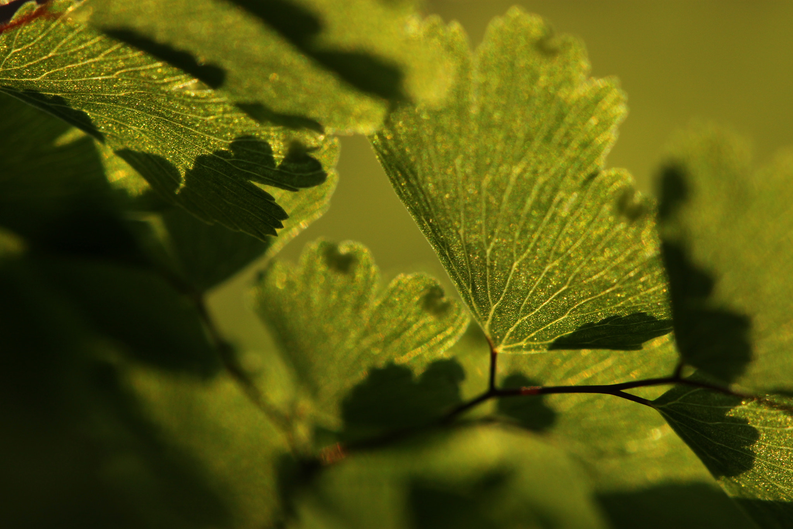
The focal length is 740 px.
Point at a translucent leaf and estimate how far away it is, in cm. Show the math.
Pixel: (531, 193)
Edges: (453, 27), (600, 346)
Size in the image = √((600 − 453)² + (346 − 27)²) = 351 px
Physical size ≈ 1.4 cm
Distance from the camera = focal length × physical size ÷ size in the image = 740 × 1.4 ÷ 351 = 3.0 cm
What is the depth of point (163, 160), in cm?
3.0
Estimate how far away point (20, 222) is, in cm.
3.9
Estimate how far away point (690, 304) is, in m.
0.026
